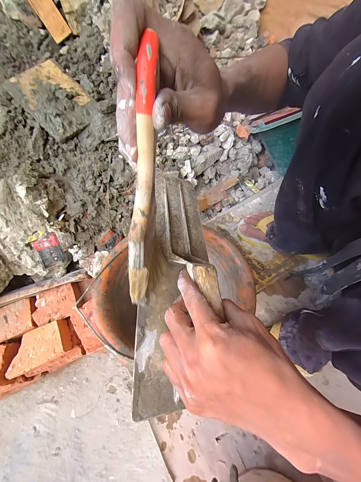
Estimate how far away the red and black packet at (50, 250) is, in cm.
47.5
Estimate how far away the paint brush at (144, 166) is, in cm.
15.4
